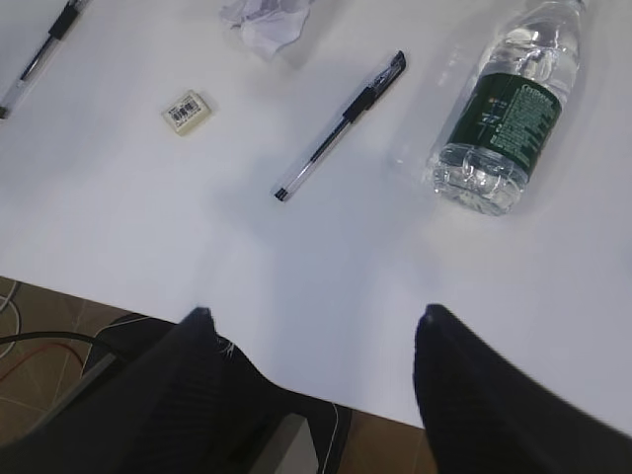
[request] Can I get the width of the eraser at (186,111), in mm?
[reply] I'd say 33 mm.
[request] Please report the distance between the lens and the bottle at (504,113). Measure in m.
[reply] That's 0.313 m.
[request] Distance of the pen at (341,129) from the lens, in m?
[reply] The depth is 0.380 m.
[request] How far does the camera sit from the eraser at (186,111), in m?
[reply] 0.389 m.
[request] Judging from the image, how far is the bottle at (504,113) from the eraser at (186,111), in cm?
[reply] I'd say 23.8 cm.
